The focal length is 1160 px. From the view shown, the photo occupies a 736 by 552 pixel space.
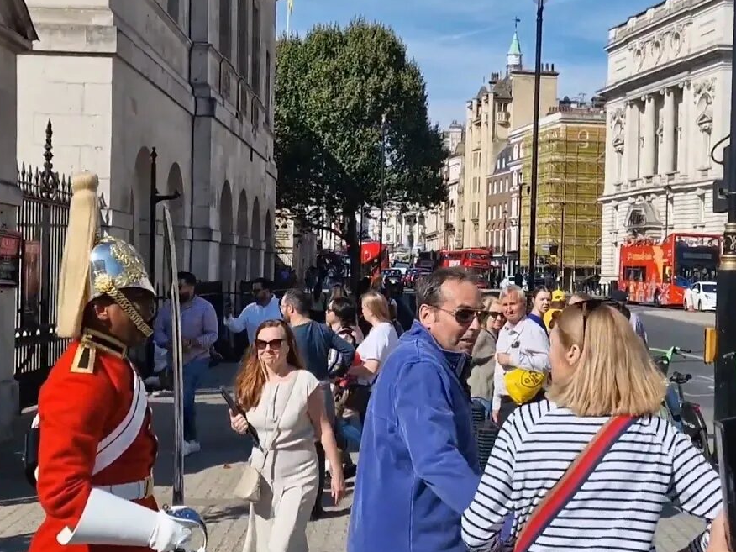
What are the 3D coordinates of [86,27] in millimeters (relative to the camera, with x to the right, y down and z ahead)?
(-3578, -3157, 14810)

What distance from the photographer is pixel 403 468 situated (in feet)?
12.0

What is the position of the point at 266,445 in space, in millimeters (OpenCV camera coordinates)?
(-516, 866, 5940)

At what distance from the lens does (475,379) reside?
10084 mm

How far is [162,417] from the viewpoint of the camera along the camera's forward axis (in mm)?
13922

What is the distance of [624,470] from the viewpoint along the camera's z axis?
3081 millimetres

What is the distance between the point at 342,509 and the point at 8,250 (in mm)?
4633

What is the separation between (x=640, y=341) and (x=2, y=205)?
9294 millimetres

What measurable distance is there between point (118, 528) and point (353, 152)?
163 ft

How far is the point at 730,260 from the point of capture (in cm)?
1113

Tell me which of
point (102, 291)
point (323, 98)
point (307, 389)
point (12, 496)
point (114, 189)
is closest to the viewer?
point (102, 291)

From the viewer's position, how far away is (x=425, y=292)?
3996mm

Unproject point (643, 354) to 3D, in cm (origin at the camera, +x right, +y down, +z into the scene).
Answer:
(77, 22, 327)

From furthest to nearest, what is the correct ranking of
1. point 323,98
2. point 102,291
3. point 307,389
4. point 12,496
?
point 323,98 > point 12,496 > point 307,389 > point 102,291

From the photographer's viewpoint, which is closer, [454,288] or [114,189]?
[454,288]

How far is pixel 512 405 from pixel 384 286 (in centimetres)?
2245

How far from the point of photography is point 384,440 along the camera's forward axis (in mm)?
3707

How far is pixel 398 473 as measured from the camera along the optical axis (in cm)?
366

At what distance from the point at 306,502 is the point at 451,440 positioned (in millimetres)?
2577

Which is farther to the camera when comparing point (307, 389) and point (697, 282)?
point (697, 282)

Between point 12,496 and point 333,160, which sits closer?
point 12,496

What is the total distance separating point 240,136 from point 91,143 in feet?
41.7

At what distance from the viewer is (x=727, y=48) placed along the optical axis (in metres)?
77.7
